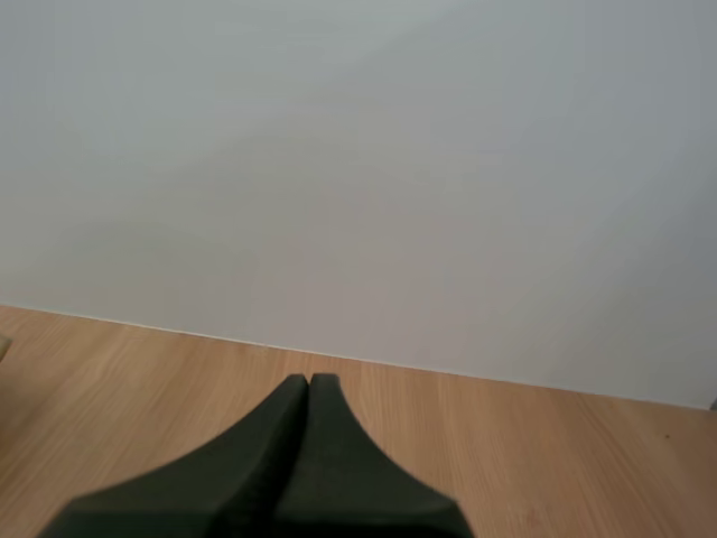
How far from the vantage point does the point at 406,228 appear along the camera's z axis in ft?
1.364

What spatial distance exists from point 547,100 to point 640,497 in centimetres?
35.0

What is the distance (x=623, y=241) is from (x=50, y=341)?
22.67 inches

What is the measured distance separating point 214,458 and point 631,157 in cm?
42.5

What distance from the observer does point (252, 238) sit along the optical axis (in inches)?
16.84

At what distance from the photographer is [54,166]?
1.330ft

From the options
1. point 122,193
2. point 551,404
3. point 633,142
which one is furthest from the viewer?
point 551,404

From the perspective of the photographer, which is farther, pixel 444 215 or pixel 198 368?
pixel 198 368

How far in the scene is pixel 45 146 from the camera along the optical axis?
39.8 cm

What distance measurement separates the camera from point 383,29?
0.344 meters

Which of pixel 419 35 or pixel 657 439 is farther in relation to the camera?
pixel 657 439

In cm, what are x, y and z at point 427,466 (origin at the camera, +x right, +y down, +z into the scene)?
(5.6, 16.5, 36.8)

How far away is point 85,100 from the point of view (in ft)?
1.239

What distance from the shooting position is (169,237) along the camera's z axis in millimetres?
432

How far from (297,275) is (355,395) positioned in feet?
0.440

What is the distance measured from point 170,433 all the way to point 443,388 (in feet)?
0.877

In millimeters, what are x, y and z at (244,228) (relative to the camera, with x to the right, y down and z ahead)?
(-114, -44, 424)

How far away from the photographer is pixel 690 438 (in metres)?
0.448

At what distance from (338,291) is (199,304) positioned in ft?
0.497

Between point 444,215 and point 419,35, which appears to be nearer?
point 419,35

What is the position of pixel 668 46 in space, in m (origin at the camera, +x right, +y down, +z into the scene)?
(0.243, -0.179, 0.340)

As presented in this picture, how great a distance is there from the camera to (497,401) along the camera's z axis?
0.456 m

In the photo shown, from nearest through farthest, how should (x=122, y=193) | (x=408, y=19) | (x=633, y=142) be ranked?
(x=408, y=19) → (x=633, y=142) → (x=122, y=193)
